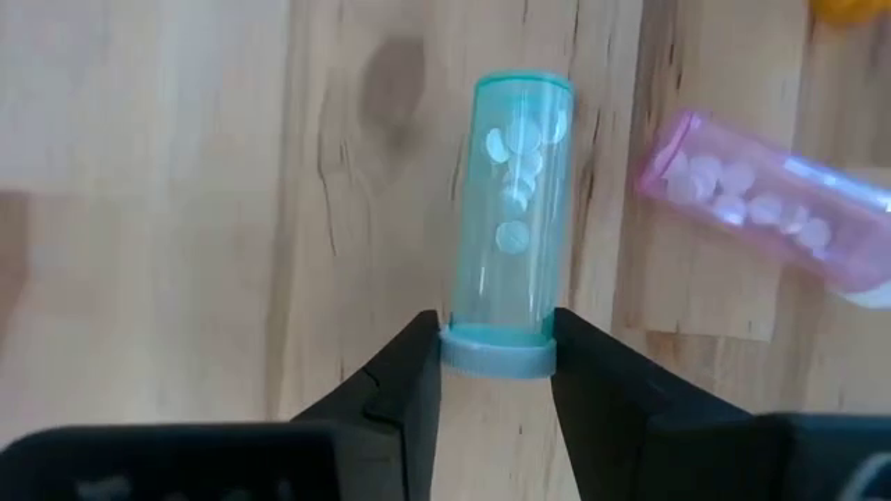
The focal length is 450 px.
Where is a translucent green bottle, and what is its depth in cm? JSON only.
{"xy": [508, 209], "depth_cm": 10.1}
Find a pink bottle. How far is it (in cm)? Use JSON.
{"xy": [759, 202], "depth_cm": 11.8}
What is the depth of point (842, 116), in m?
0.120
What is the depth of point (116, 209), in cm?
12.4
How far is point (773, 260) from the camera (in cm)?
12.1
